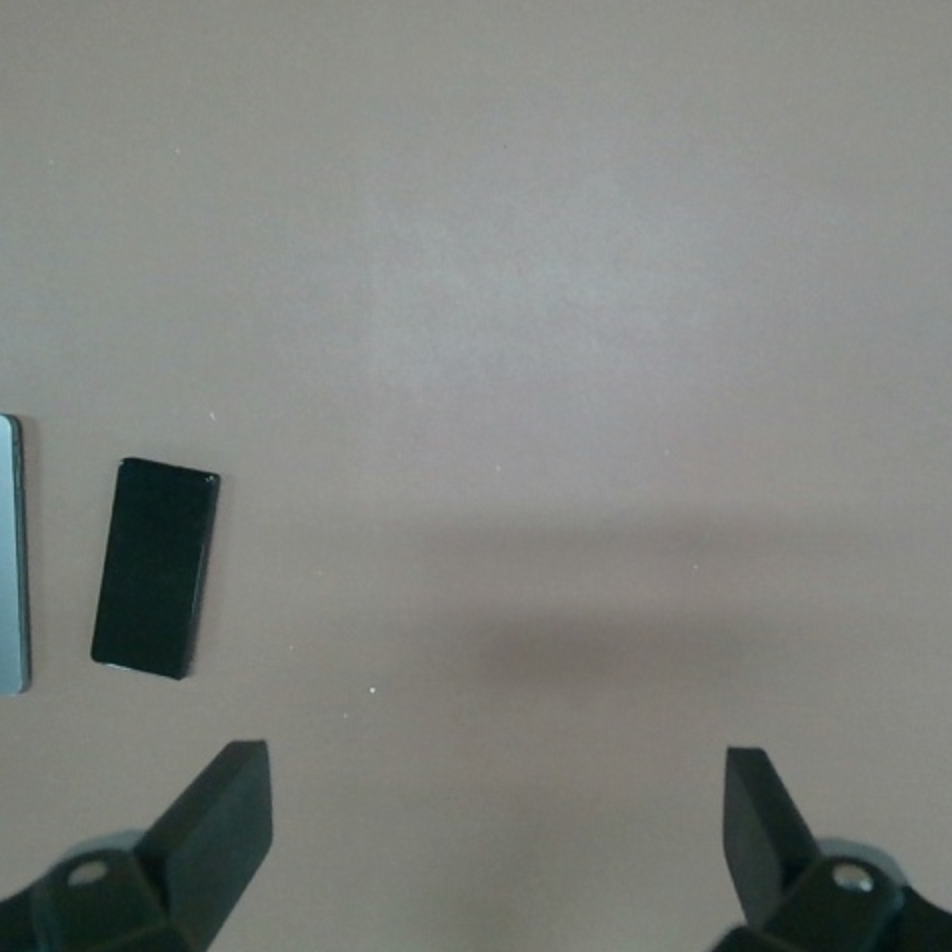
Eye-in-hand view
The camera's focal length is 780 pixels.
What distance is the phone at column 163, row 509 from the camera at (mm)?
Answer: ~559 mm
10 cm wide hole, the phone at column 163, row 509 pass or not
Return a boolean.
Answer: true
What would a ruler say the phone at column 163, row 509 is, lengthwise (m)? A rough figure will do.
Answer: ~0.15 m
